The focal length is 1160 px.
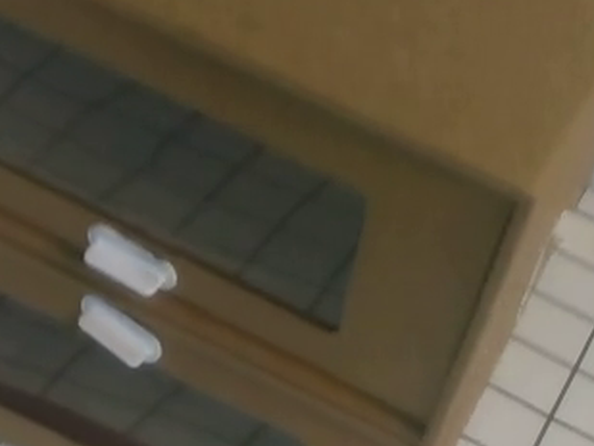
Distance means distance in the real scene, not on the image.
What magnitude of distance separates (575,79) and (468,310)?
82 mm

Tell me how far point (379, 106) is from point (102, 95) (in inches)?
4.80

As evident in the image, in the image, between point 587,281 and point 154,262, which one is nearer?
point 154,262

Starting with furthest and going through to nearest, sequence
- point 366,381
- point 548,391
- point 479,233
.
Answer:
point 548,391 > point 366,381 > point 479,233

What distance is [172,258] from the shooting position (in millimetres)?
456

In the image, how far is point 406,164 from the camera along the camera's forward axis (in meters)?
0.356

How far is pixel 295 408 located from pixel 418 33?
0.561 feet

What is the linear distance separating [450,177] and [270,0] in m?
0.083

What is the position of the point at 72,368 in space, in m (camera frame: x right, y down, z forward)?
(-0.102, 0.066, 0.531)

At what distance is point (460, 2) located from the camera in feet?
1.257

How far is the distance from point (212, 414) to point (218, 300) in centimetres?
7.1

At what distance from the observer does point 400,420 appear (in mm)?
446

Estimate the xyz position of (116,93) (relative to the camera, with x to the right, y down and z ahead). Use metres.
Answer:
(-0.064, -0.046, 0.425)

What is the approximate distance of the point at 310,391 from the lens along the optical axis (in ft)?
1.495

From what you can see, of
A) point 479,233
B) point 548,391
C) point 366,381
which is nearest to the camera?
point 479,233

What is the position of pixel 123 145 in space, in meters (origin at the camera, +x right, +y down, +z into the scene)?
(-0.064, -0.028, 0.440)

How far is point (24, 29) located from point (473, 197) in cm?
17.7

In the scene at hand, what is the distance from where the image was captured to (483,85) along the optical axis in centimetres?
36.0

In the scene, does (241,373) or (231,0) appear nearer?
(231,0)

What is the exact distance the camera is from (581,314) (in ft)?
2.263

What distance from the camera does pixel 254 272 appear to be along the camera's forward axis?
0.444m

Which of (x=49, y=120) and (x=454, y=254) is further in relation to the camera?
(x=49, y=120)

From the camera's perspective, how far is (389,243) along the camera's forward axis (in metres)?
0.383
